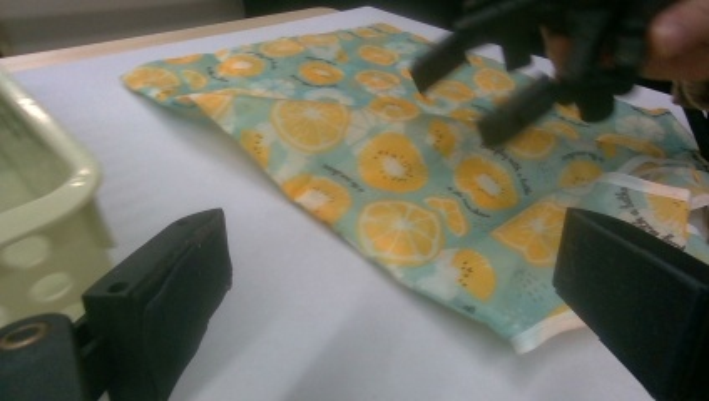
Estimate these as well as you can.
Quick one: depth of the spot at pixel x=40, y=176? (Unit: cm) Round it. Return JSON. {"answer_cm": 15}
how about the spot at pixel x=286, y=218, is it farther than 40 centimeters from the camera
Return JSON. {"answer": false}
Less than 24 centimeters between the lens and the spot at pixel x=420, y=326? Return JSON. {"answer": true}
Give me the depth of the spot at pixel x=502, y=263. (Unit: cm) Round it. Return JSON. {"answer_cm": 19}
